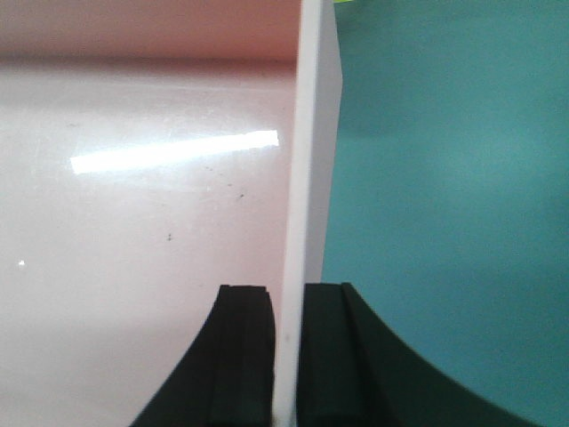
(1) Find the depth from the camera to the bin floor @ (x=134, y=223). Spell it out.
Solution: Two hundred two millimetres.
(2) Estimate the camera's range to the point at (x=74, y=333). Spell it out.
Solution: Two hundred one millimetres.
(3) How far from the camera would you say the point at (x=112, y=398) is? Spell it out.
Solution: One hundred ninety-four millimetres.
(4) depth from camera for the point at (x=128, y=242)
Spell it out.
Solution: Two hundred one millimetres.
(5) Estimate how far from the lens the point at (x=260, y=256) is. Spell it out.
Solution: One hundred ninety-three millimetres.
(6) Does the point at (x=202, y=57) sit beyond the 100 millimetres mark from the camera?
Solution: Yes.
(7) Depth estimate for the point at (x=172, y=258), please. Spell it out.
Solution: One hundred ninety-eight millimetres.
